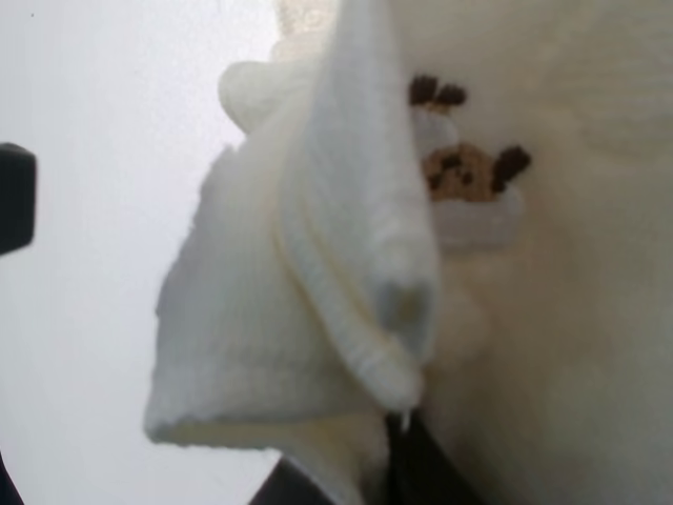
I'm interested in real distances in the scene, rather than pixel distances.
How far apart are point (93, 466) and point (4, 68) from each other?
0.232 metres

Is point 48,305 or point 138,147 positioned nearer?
point 138,147

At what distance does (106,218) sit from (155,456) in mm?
110

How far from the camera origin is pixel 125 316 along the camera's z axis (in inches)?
11.53

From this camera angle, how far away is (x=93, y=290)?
0.320 meters

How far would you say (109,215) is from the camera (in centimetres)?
29.0

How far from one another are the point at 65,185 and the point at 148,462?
0.471 ft

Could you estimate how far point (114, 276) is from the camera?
0.296 m

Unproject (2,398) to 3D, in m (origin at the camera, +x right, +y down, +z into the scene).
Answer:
(-0.257, 0.110, 0.494)

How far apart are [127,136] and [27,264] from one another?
0.178m

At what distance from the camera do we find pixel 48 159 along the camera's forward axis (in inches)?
13.48

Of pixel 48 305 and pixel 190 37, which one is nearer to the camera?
pixel 190 37

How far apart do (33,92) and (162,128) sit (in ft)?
0.485

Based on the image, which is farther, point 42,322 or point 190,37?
point 42,322

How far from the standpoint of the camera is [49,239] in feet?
1.179

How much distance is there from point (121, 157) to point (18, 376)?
0.257 metres

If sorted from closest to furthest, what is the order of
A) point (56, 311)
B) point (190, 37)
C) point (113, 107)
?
point (190, 37)
point (113, 107)
point (56, 311)

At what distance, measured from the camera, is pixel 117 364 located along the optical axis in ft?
1.013

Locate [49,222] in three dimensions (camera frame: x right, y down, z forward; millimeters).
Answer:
(-159, -18, 355)

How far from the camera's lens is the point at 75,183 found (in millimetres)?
317

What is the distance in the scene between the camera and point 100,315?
0.317 meters

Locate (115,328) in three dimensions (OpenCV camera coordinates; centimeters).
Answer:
(-10.5, 3.5, 30.4)

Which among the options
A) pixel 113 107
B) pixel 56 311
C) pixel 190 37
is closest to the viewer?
pixel 190 37
